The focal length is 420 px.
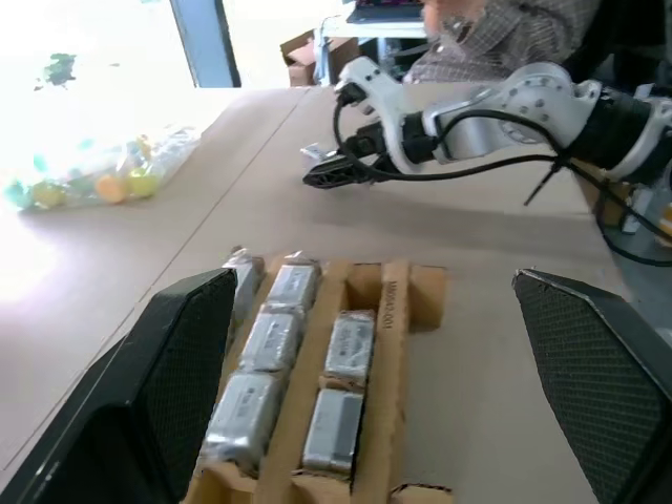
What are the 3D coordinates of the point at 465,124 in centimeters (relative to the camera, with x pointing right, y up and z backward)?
(10.5, 10.8, -34.1)

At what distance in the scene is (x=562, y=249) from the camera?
0.344m

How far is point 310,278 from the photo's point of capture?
0.903 feet

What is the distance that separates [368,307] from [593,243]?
206mm

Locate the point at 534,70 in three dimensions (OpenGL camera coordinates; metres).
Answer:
(0.154, 0.144, -0.321)

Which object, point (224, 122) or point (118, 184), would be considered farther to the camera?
point (224, 122)

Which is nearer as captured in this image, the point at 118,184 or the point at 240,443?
the point at 240,443

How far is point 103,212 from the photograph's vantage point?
1.522 ft

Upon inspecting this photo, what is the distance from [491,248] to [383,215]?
10.6 cm

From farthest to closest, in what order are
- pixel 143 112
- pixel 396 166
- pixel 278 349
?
1. pixel 143 112
2. pixel 396 166
3. pixel 278 349

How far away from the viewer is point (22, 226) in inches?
17.85

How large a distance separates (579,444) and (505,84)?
0.319 m

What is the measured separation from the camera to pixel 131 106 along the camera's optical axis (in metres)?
0.620

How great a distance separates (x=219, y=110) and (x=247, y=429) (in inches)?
23.71

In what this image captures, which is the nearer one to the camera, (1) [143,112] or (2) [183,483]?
(2) [183,483]

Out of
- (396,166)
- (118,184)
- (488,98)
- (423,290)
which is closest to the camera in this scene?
(423,290)

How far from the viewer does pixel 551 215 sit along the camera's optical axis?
14.99 inches

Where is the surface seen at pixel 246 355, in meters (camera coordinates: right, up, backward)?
(-0.050, -0.056, -0.228)

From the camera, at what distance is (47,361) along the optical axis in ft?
0.976

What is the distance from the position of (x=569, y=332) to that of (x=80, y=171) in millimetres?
508

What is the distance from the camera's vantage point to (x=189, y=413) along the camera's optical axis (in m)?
0.072

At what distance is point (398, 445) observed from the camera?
215mm

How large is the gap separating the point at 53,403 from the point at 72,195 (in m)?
0.271
